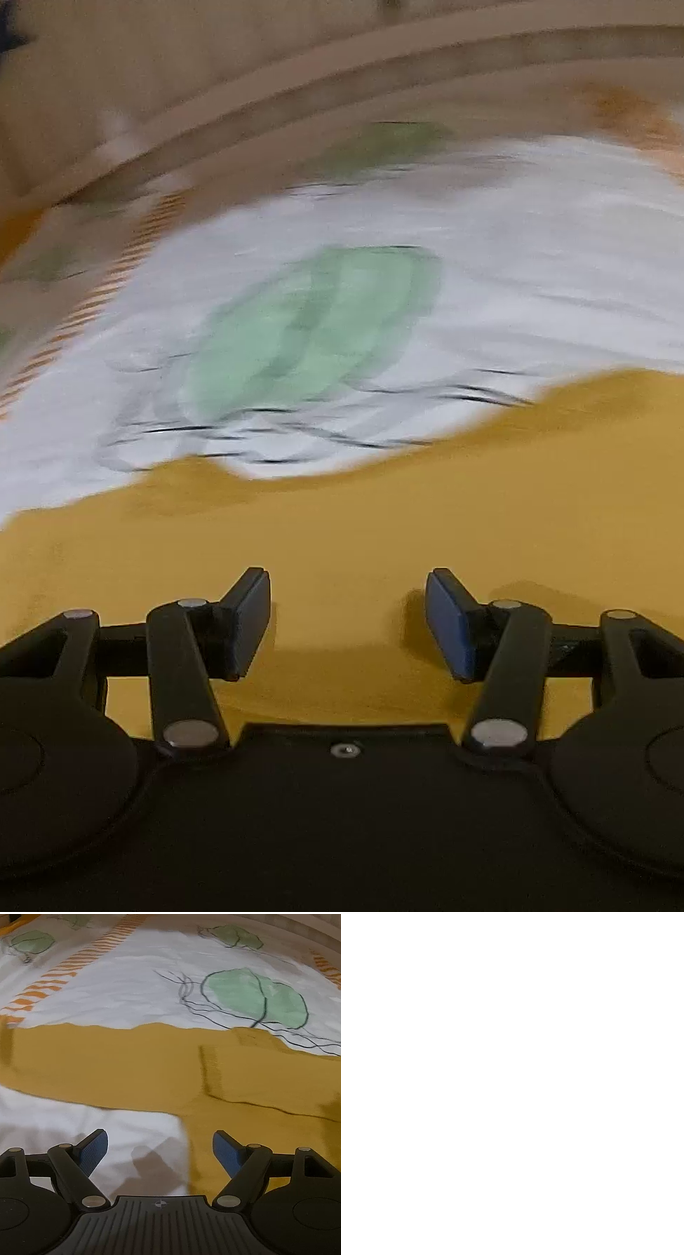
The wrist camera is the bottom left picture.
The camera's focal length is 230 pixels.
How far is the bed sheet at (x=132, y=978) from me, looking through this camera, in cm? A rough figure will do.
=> 42 centimeters
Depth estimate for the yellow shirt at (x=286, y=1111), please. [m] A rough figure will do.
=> 0.22 meters
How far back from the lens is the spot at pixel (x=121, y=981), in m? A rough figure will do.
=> 0.41 meters
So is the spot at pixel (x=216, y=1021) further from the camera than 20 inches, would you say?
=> no
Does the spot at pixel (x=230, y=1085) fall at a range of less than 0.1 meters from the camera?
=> no
